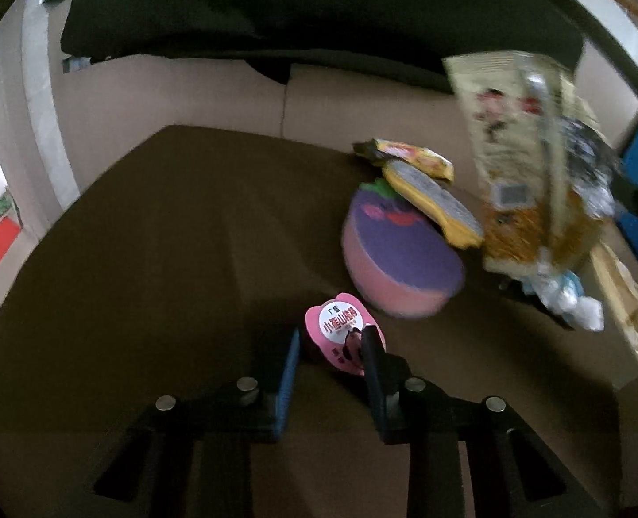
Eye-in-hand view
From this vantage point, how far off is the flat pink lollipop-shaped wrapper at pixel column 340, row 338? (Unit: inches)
Approximately 4.6 inches
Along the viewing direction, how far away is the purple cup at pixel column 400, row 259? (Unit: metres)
Approximately 0.145 metres
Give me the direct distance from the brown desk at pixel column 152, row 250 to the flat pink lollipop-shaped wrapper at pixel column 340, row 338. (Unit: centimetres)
Approximately 13.2 centimetres
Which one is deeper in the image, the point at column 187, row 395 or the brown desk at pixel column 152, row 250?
The brown desk at pixel column 152, row 250
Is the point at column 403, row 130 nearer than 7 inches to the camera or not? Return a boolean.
False
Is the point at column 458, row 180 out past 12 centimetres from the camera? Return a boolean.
True
